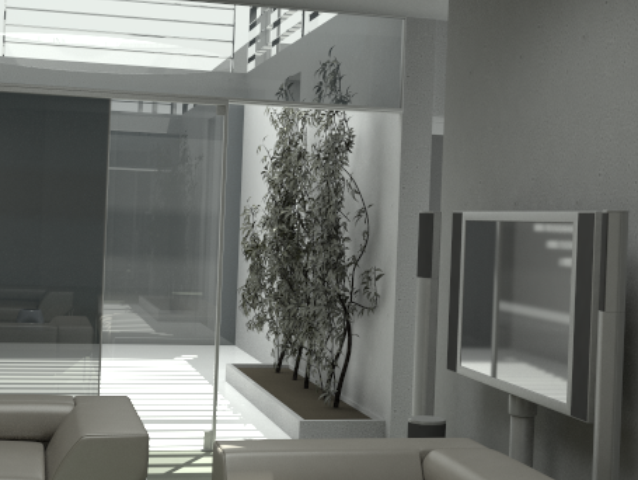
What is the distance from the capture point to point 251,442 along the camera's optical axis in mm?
4567

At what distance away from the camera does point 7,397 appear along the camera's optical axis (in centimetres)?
543

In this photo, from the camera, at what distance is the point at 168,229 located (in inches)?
292

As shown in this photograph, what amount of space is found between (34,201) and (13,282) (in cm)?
48

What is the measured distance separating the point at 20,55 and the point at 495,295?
3343 mm

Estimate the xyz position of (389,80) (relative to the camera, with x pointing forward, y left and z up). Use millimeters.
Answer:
(7752, -439, 996)

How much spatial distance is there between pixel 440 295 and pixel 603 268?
9.07 feet

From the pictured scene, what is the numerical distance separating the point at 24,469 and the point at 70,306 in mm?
2629

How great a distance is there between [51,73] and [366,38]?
1922mm

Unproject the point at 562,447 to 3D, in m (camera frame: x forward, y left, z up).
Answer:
(5.27, -1.04, -0.88)

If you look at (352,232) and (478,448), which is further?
(352,232)

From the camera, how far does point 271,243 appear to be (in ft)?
29.4

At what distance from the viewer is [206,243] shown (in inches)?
294

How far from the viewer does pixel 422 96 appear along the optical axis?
7.80m

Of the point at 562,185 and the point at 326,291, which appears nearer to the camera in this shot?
the point at 562,185

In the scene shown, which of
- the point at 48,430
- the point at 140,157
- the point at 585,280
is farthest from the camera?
the point at 140,157

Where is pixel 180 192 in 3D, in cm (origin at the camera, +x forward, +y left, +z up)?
(744, 82, 28)

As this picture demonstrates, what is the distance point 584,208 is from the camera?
5.14m

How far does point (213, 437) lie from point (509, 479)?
147 inches

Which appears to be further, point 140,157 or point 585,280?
point 140,157

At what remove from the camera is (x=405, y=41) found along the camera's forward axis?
7769mm

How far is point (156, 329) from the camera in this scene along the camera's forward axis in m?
7.42

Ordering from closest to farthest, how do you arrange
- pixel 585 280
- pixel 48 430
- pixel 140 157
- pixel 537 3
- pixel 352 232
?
pixel 585 280, pixel 48 430, pixel 537 3, pixel 140 157, pixel 352 232
